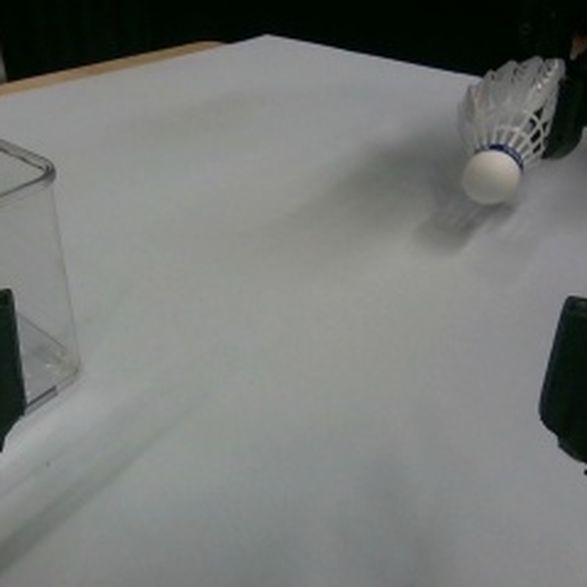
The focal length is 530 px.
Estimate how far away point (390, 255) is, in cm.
26.8
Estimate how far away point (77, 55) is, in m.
1.707
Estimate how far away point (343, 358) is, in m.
0.207
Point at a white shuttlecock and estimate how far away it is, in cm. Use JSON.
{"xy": [507, 106], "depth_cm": 26.9}
